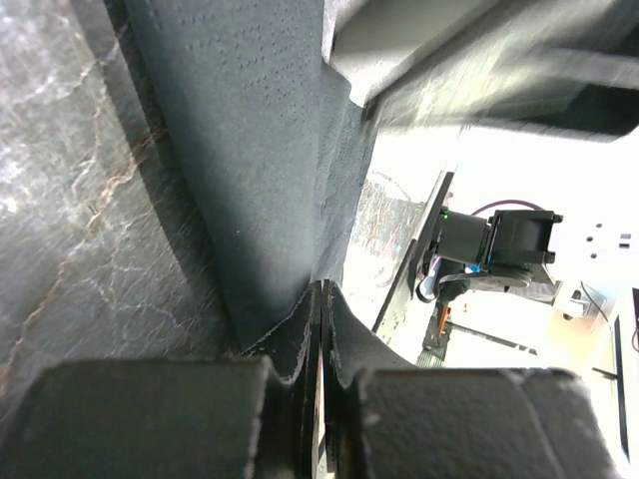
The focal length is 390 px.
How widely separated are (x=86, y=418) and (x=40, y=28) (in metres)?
0.052

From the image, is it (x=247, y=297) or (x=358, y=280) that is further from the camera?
(x=358, y=280)

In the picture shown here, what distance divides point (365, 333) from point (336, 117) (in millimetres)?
83

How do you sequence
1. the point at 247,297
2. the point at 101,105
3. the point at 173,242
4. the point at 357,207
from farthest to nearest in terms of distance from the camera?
the point at 357,207, the point at 247,297, the point at 173,242, the point at 101,105

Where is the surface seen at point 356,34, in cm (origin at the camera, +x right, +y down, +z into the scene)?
(1.0, -6.3, 11.9)

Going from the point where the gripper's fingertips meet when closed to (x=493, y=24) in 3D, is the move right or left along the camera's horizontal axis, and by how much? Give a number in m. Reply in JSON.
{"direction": "right", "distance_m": 0.040}

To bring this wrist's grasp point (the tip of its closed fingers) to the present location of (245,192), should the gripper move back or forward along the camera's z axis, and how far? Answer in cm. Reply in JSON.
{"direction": "back", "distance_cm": 5.7}

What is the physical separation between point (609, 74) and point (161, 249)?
0.123 metres

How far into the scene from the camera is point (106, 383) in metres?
0.033

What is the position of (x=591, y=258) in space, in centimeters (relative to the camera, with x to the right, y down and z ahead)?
(27.1, 1.8, 39.4)

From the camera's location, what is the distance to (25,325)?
0.201 feet

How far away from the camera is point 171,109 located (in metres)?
0.072

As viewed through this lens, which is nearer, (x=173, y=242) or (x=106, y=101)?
(x=106, y=101)

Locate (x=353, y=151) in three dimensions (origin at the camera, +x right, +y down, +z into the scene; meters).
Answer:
(0.013, -0.040, 0.172)

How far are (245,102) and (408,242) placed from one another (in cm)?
34.0

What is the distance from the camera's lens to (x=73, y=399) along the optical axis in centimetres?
3.2

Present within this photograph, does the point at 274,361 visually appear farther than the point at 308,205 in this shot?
No

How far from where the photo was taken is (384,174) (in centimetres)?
23.9

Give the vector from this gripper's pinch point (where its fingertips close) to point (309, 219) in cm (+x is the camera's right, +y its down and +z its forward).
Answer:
(-0.4, -2.6, -2.0)

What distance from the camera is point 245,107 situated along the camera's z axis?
84mm

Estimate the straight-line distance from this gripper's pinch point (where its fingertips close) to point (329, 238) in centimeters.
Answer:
2.9

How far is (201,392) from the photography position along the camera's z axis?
32mm

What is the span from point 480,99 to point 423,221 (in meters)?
0.371

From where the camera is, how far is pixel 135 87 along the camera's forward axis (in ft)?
0.224

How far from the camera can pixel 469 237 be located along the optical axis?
0.477 m

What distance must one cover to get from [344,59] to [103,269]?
0.316ft

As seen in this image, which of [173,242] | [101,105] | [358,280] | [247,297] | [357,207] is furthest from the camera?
[358,280]
